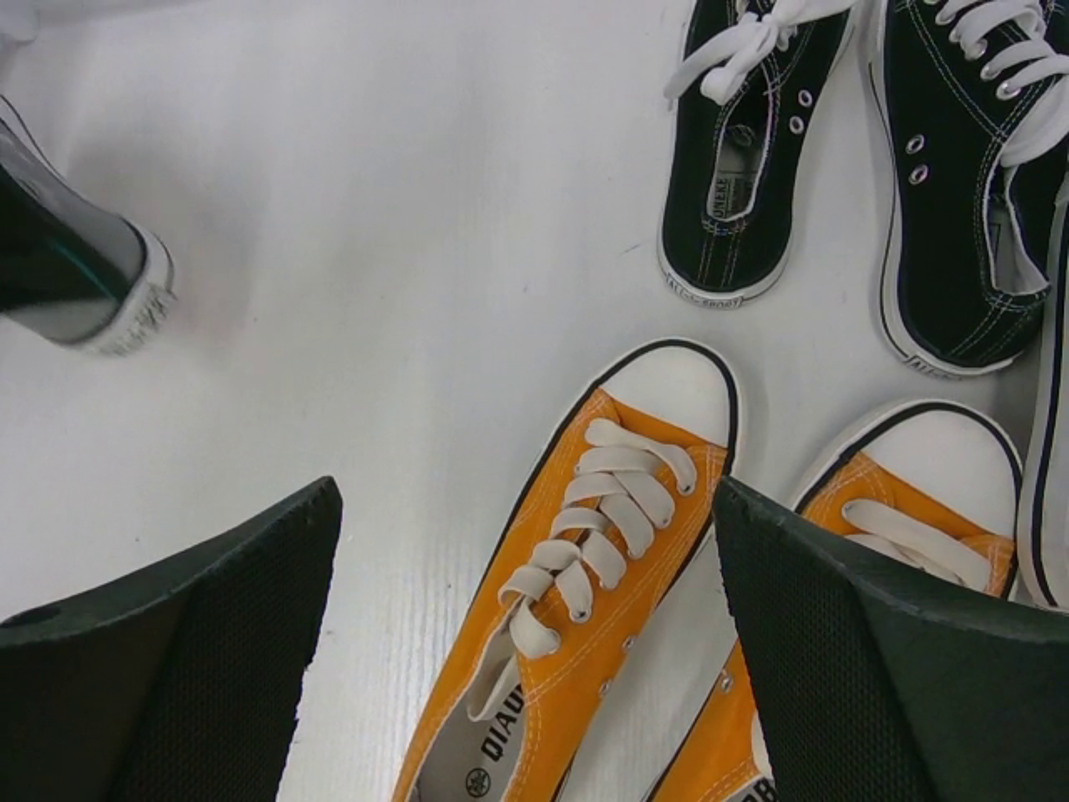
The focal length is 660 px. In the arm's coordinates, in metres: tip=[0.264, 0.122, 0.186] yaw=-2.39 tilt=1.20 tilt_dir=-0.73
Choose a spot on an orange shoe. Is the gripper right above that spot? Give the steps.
Orange shoe: at (610, 518)
Spot straight below the gripper: (591, 547)
Gap right in the image ≈ 0.007 m
Gap up in the image ≈ 0.011 m
Image right, in the arm's axes = (cos(yaw), sin(yaw)) = (cos(-2.39), sin(-2.39)) = (-0.731, -0.683)
Image up, in the arm's axes = (-sin(yaw), cos(yaw)) = (0.683, -0.731)
Move = gap right * image right + gap up * image up = 0.007 * (-0.731, -0.683) + 0.011 * (0.683, -0.731) = (0.002, -0.013) m
New position = tip + move = (0.264, 0.122) + (0.002, -0.013) = (0.266, 0.109) m
Length of the move = sqrt(0.002^2 + (-0.013)^2) = 0.013 m
Lined up (within 0.02 m)? 0.013 < 0.02, so yes
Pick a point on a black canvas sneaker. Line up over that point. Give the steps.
Black canvas sneaker: at (752, 76)
Spot straight below the gripper: (591, 547)
Gap right in the image ≈ 0.081 m
Gap up in the image ≈ 0.198 m
Image right, in the arm's axes = (cos(yaw), sin(yaw)) = (cos(-2.39), sin(-2.39)) = (-0.731, -0.683)
Image up, in the arm's axes = (-sin(yaw), cos(yaw)) = (0.683, -0.731)
Move = gap right * image right + gap up * image up = 0.081 * (-0.731, -0.683) + 0.198 * (0.683, -0.731) = (0.076, -0.200) m
New position = tip + move = (0.264, 0.122) + (0.076, -0.200) = (0.340, -0.078) m
Length of the move = sqrt(0.076^2 + (-0.200)^2) = 0.214 m
Already lined up (within 0.02 m)? 0.214 >= 0.02, so no
